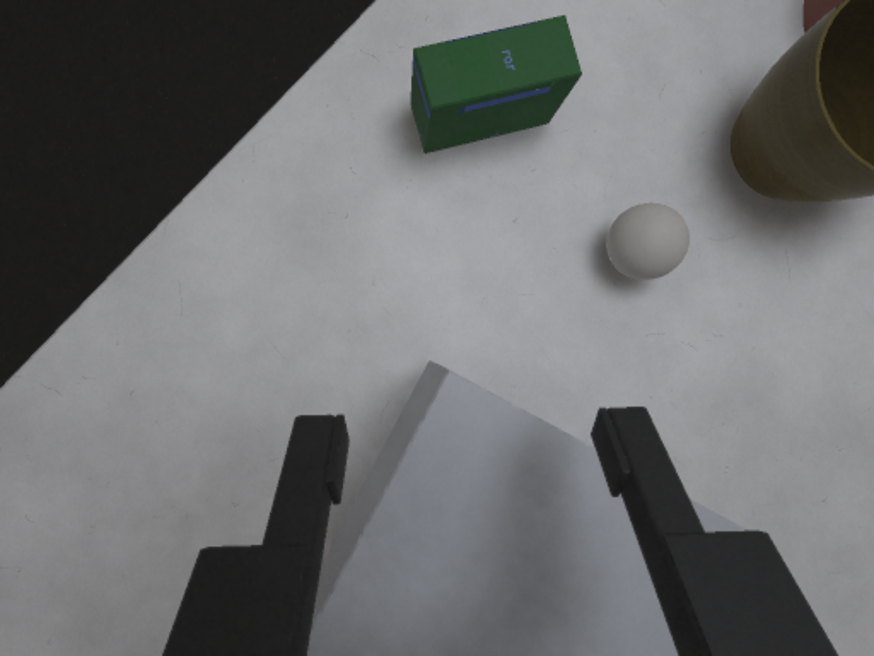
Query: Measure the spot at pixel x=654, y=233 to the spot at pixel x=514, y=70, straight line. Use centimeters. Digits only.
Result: 10.1
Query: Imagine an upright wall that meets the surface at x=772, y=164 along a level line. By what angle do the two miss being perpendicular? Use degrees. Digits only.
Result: 78
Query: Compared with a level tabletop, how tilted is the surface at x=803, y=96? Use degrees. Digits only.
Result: 88
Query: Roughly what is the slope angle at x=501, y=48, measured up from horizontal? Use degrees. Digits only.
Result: 0
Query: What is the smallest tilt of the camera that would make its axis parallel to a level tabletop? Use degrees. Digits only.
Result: 85
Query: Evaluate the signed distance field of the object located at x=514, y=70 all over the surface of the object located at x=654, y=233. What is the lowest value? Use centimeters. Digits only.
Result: 6.4
